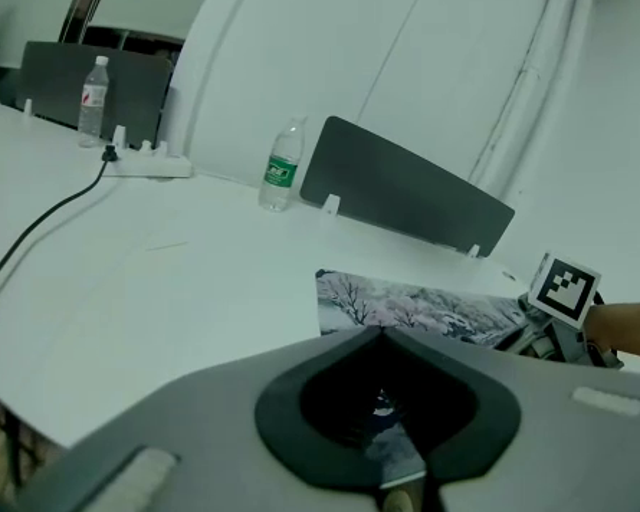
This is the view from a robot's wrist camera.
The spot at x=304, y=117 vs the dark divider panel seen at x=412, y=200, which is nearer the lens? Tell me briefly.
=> The spot at x=304, y=117 is closer.
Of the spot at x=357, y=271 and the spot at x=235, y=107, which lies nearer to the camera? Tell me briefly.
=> The spot at x=357, y=271.
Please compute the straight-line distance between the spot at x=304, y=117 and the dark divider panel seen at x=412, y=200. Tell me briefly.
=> Straight line: 15.4 in.
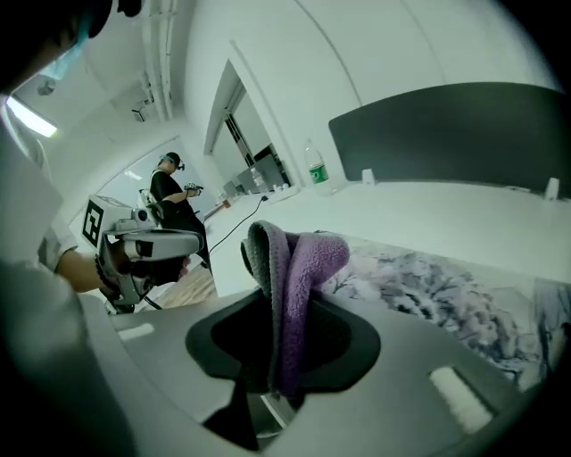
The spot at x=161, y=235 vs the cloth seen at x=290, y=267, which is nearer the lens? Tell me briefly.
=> The cloth seen at x=290, y=267 is closer.
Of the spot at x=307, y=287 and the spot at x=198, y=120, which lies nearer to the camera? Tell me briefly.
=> The spot at x=307, y=287.
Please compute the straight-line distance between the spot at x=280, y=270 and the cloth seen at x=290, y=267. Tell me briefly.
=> Straight line: 0.3 in.
